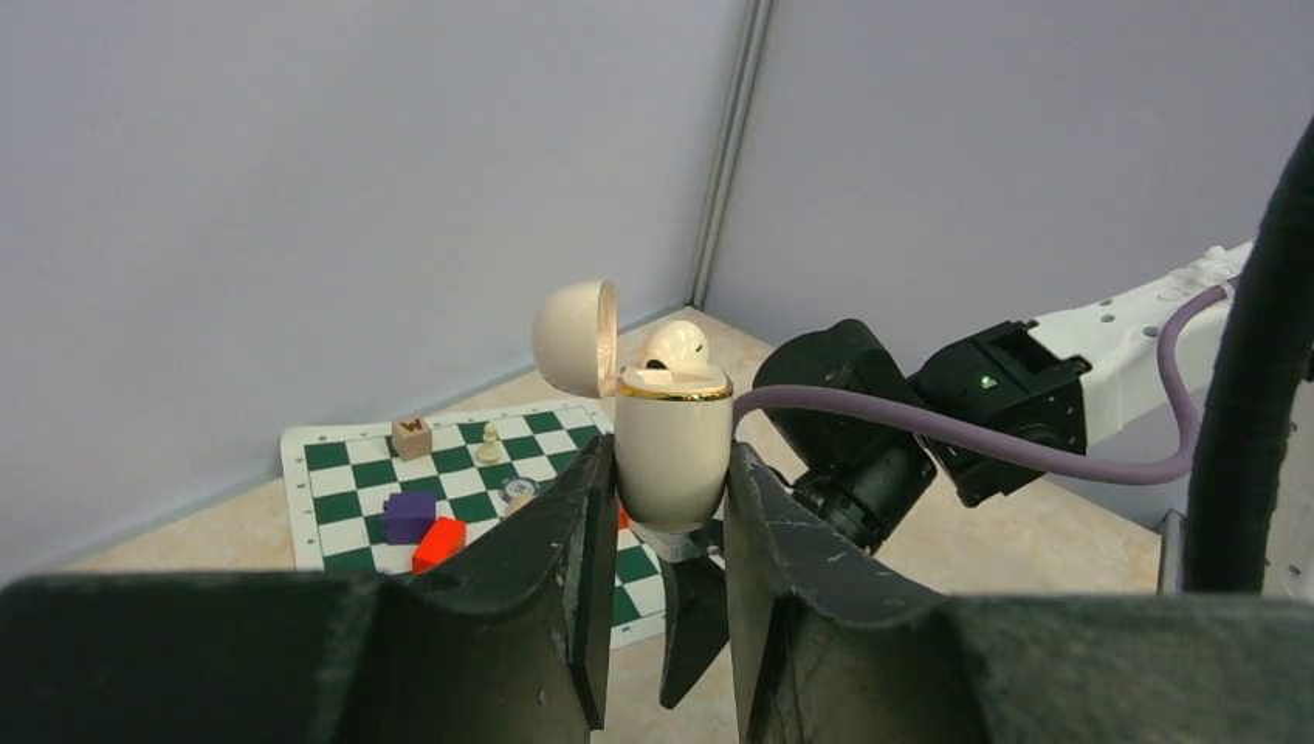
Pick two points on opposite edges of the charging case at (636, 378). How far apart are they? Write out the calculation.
Actual span ≈ 4.8 cm
Opposite edges: (578, 284), (717, 507)
Span in pixels = √((717 − 578)² + (507 − 284)²) = 263 px
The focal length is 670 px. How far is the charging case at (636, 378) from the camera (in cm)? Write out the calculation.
Depth = focal length × actual span ÷ span in pixels = 670 × 4.8 ÷ 263 = 12.2 cm
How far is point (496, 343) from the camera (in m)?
0.826
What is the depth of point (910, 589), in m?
0.070
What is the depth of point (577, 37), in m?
0.712
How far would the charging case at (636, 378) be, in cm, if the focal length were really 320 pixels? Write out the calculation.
Depth = focal length × actual span ÷ span in pixels = 320 × 4.8 ÷ 263 = 5.8 cm
